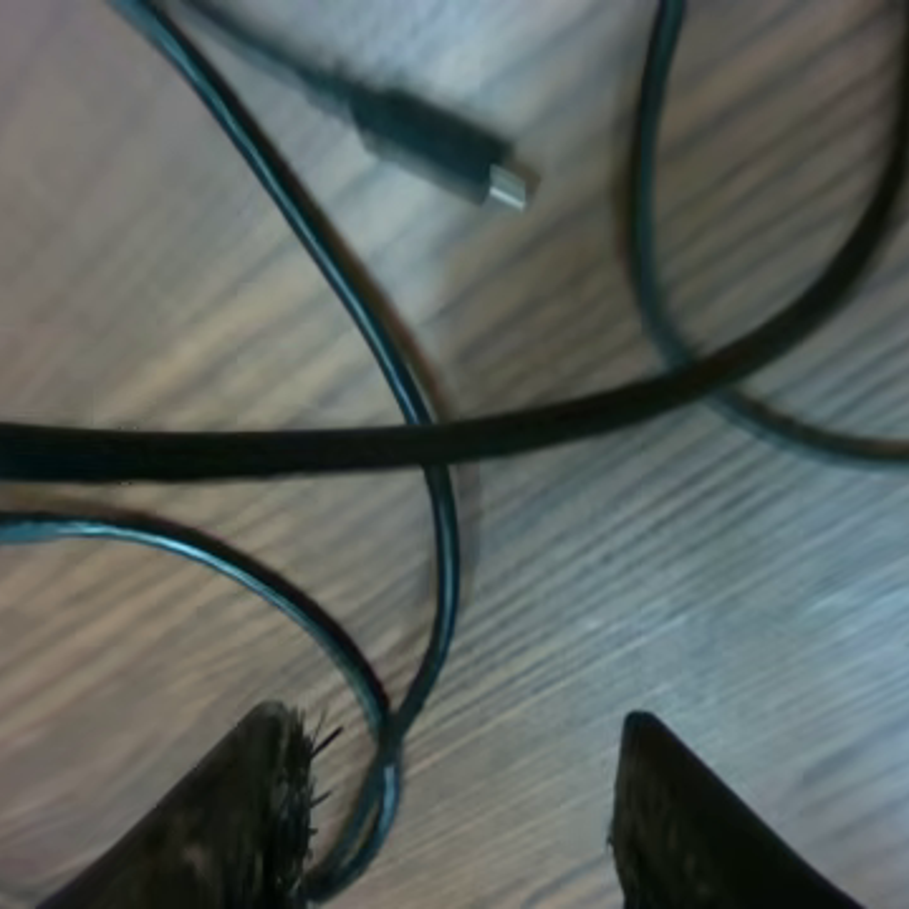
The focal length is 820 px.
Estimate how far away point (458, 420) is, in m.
0.168
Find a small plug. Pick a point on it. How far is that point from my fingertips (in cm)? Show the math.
Where the fingertips would meet: at (470, 751), depth ~ 9.5 cm
Small plug: at (415, 130), depth ~ 14.4 cm
Forward = object depth - fingertip depth = 14.4 - 9.5 = 4.9 cm
Right of the fingertips ~ -1.0 cm
Down from the fingertips ~ -9.1 cm
Distance = sqrt(forward**2 + right**2 + down**2) = sqrt(4.9**2 + (-1.0)**2 + (-9.1)**2) = 10.4 cm
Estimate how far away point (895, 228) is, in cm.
14.3
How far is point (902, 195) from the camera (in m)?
0.141
